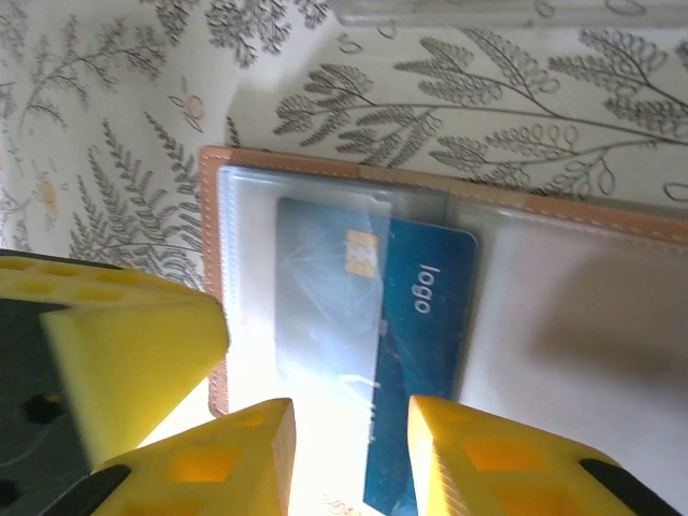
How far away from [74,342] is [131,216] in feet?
0.364

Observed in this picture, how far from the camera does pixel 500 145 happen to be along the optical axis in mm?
91

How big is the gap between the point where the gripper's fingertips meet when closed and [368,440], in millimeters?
26

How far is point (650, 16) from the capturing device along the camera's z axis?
7.2 cm

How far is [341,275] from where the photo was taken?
10.9 cm

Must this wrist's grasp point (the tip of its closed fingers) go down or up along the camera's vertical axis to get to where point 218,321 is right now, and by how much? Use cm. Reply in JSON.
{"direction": "up", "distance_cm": 1.9}

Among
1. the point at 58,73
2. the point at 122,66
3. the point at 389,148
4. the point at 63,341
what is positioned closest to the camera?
the point at 63,341

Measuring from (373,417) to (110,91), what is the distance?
0.155 meters

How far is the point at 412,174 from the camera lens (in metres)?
0.103

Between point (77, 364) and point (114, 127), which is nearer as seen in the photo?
point (77, 364)

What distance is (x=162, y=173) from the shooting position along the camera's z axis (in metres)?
0.157

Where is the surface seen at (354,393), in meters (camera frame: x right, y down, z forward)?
(0.002, 0.037, 0.113)

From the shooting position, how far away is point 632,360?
3.27 inches

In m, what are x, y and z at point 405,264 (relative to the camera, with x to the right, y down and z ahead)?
(0.014, 0.002, 0.100)

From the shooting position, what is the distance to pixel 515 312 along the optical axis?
0.093 meters

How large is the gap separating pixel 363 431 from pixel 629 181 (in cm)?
8.7

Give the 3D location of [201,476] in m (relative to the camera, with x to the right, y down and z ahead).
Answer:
(-0.024, 0.036, 0.069)

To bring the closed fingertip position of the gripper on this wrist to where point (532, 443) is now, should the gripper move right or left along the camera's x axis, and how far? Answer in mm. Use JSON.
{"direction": "right", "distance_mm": 29}

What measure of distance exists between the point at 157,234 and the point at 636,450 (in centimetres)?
16.6

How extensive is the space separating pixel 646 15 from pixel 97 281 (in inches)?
5.02

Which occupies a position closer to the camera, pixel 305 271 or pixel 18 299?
pixel 18 299

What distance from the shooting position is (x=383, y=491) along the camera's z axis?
11.6 cm

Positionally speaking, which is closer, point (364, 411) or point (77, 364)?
point (77, 364)

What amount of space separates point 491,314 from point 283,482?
0.185 ft

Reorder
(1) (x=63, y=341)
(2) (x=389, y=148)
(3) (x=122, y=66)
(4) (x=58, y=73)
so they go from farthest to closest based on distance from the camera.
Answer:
(4) (x=58, y=73)
(3) (x=122, y=66)
(2) (x=389, y=148)
(1) (x=63, y=341)

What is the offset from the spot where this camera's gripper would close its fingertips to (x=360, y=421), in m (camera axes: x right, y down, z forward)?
(0.002, 0.009, 0.021)

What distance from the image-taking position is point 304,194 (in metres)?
0.111
